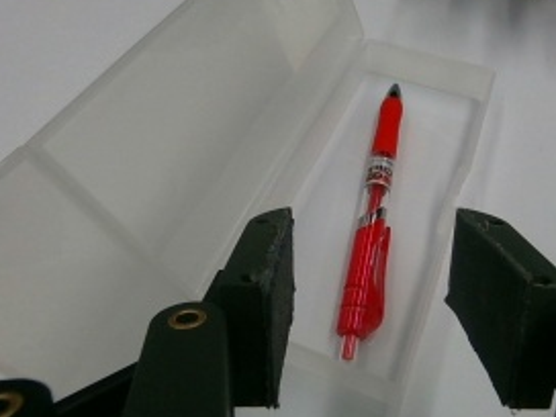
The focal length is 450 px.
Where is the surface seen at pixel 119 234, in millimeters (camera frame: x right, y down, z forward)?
(-44, 7, 132)

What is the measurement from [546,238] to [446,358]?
7.4 cm

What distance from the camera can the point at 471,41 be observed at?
26.4cm

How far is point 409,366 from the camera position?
153 mm

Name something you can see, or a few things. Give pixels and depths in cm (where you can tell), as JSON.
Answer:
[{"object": "clear plastic case", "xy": [458, 113]}, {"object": "red pen", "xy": [371, 219], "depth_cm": 18.0}]

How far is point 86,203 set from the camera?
0.123 m

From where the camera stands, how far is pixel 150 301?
14.2 centimetres

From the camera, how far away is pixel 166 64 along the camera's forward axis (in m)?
0.143

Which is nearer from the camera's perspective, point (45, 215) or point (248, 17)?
point (45, 215)

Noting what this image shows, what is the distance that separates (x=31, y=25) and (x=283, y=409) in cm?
28.6

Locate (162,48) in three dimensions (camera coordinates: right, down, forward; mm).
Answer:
(-35, -49, 141)

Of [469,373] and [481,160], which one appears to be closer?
[469,373]

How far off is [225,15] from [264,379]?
0.434 feet

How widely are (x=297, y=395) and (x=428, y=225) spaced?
8.9cm

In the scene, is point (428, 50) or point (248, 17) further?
point (428, 50)

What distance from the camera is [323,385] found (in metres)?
0.154

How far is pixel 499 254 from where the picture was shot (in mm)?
76

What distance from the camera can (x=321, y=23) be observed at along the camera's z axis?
8.29 inches
